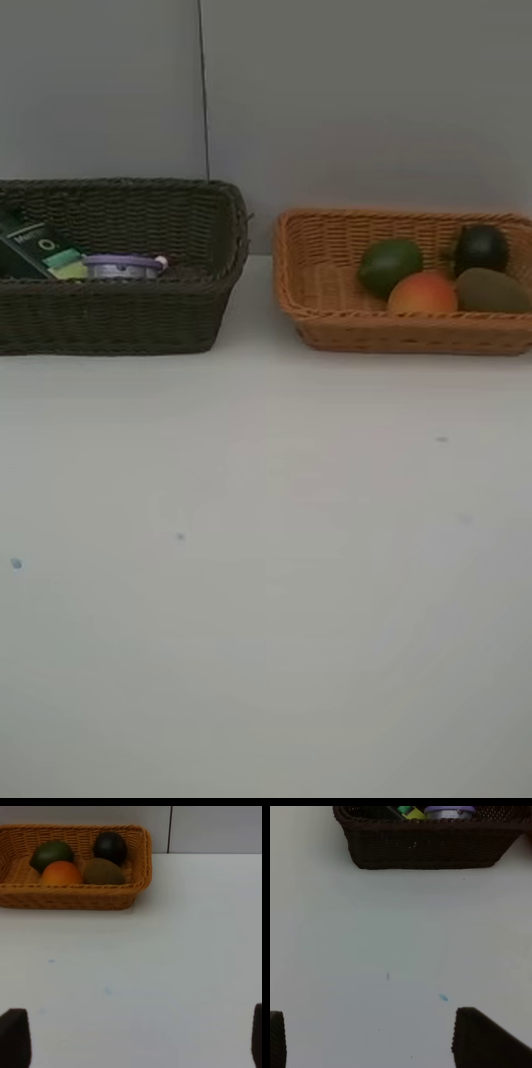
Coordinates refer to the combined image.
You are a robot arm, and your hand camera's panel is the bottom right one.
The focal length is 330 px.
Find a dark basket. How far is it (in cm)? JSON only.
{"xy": [428, 844], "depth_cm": 49.3}
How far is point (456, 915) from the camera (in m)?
0.499
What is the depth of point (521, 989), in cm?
42.8
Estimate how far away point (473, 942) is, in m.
0.470
